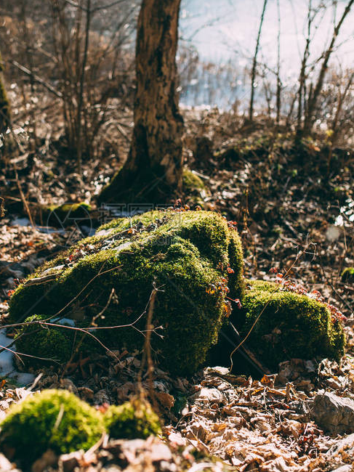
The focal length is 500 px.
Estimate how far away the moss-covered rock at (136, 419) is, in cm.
231.4
